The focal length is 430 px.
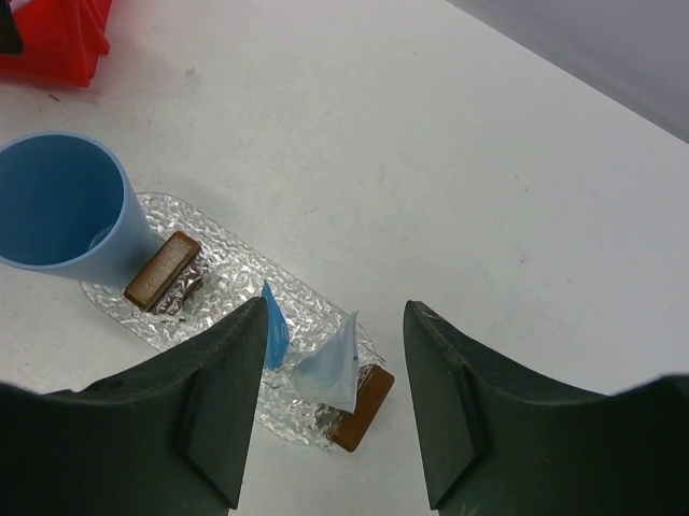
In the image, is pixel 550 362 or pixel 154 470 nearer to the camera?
pixel 154 470

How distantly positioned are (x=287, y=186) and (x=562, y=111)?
0.331 metres

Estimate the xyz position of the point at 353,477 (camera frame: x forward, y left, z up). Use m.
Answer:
(0.351, -0.009, -0.185)

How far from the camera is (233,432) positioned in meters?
0.102

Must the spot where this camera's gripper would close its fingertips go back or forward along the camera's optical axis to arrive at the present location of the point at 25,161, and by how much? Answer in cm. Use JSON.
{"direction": "forward", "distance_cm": 11.2}

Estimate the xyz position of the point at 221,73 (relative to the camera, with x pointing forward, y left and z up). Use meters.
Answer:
(0.431, 0.124, 0.187)

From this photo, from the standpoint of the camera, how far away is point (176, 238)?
0.301 m

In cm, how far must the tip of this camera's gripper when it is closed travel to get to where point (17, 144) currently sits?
23.3

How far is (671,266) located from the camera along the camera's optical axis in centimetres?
45.1

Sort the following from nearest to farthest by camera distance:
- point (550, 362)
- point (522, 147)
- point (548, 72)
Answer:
point (550, 362) < point (522, 147) < point (548, 72)

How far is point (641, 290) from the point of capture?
438 mm

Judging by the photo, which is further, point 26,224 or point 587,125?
point 587,125

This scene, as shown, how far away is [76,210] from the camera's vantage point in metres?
0.323

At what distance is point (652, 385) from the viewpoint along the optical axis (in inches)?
1.42

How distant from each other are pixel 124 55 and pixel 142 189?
14.8 cm

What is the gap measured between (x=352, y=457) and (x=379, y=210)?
22.6cm

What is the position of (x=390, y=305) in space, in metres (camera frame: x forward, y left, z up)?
(0.394, -0.044, -0.046)

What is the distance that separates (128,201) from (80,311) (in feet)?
0.511

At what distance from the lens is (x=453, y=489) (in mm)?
85

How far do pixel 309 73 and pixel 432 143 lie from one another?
5.88 inches

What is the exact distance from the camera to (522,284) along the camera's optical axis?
0.420 metres

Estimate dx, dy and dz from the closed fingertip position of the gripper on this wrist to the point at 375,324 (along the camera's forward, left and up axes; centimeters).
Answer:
(23.9, -3.3, -4.3)

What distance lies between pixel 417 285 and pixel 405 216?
0.070m

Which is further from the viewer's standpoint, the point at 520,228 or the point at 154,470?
the point at 520,228

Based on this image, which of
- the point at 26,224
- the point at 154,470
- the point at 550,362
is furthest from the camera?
the point at 550,362

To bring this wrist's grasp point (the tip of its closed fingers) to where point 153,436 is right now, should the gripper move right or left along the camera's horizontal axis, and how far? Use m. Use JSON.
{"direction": "left", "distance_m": 0.023}

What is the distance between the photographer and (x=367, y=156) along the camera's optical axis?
431 mm
